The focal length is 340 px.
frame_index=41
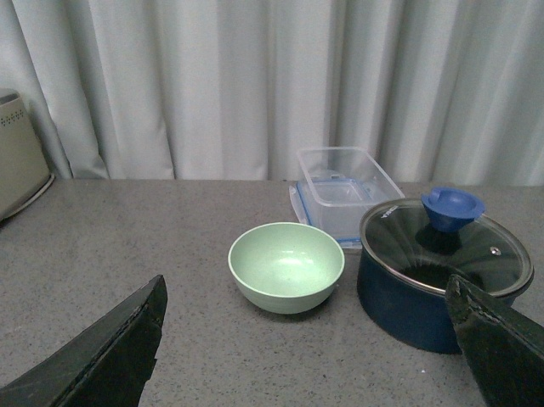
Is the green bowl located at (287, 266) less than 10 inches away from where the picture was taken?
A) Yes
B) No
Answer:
B
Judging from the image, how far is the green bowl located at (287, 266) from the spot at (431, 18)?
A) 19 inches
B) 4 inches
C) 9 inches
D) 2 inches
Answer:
A
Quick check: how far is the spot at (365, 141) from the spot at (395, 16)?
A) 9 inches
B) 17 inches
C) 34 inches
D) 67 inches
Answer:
A
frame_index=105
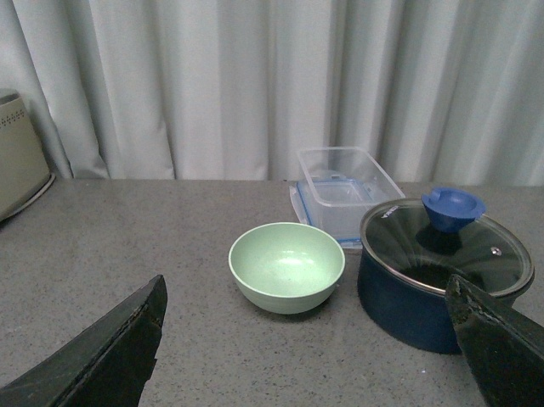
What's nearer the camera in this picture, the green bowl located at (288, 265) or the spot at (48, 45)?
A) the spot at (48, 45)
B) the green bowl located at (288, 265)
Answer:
B
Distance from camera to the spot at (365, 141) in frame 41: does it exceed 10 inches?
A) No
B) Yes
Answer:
B
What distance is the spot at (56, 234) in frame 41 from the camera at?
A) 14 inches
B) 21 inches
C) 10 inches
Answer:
B
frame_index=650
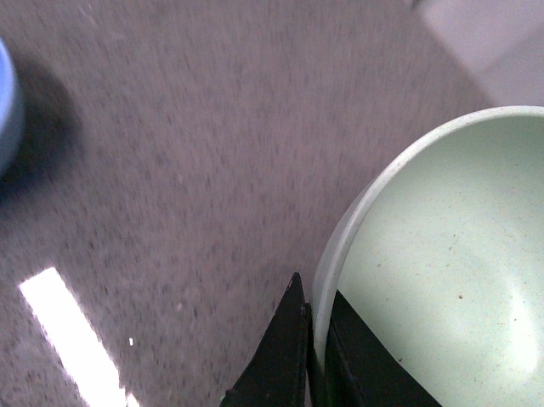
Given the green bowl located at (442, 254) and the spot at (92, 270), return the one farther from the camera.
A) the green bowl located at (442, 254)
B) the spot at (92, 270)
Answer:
B
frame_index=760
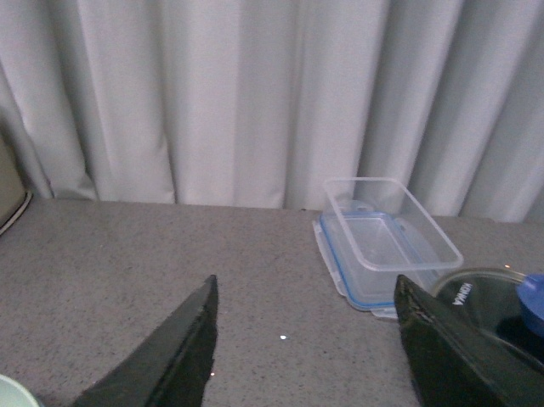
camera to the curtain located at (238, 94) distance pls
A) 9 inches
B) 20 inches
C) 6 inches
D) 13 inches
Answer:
B
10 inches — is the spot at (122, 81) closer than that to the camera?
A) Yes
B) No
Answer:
B
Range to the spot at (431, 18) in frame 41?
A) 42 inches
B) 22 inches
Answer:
B
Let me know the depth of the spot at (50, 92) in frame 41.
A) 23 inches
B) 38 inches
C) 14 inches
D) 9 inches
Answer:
A
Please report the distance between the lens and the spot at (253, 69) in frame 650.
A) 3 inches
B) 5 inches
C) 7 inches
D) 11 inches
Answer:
D
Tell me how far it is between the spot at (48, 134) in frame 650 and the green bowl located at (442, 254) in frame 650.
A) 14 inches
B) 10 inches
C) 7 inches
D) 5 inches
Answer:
B
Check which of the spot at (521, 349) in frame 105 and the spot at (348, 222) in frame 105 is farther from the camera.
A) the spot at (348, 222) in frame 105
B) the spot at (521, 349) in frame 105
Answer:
A
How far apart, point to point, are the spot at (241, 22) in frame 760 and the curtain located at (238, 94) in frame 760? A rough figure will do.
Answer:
4 inches
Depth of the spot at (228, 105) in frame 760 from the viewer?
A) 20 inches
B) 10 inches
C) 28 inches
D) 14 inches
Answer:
A
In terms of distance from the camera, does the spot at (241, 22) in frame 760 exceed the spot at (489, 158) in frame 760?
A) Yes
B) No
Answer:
B
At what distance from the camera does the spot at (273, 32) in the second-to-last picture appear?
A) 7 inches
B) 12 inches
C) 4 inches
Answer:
B
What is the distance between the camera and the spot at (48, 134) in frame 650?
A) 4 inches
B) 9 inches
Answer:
B
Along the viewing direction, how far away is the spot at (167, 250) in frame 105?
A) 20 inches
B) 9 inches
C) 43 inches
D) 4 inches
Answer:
A
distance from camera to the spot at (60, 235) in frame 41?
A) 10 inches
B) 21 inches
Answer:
B
